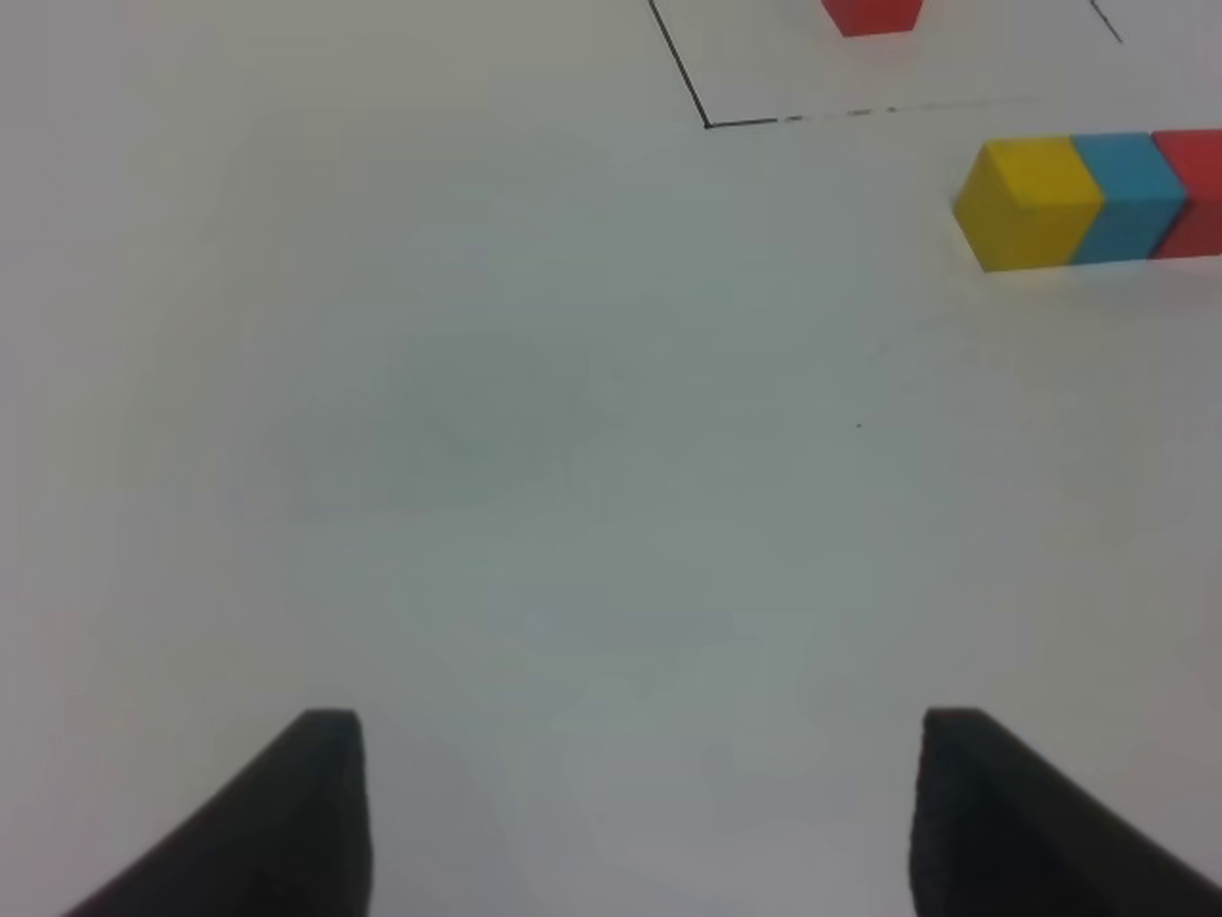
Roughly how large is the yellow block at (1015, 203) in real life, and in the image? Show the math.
True size ≈ 6.0 cm
Edges: (955, 207), (1103, 199)
Size in pixels = √((1103 - 955)² + (207 - 199)²) = 148 px
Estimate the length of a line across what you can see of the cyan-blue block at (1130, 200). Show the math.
True size ≈ 5.1 cm
Edges: (1130, 134), (1130, 258)
Size in pixels = 258 - 134 = 124 px
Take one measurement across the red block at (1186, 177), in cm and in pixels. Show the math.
True size ≈ 5.2 cm
Edges: (1186, 130), (1186, 256)
Size in pixels = 256 - 130 = 126 px
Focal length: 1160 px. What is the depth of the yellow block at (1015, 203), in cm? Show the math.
Depth = focal length · true size / size in pixels = 1160 · 6.0 / 148 = 47.0 cm
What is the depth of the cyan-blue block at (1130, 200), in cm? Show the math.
Depth = focal length · true size / size in pixels = 1160 · 5.1 / 124 = 47.7 cm
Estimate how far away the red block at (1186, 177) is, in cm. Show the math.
Depth = focal length · true size / size in pixels = 1160 · 5.2 / 126 = 47.9 cm
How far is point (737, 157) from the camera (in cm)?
51.2
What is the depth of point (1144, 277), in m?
0.490
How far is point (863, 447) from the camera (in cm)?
42.7
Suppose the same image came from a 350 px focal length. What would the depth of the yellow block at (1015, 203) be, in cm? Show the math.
Depth = focal length · true size / size in pixels = 350 · 6.0 / 148 = 14.2 cm
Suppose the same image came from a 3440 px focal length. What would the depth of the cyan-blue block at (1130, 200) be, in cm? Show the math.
Depth = focal length · true size / size in pixels = 3440 · 5.1 / 124 = 141.5 cm
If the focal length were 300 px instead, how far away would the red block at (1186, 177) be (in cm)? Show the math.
Depth = focal length · true size / size in pixels = 300 · 5.2 / 126 = 12.4 cm
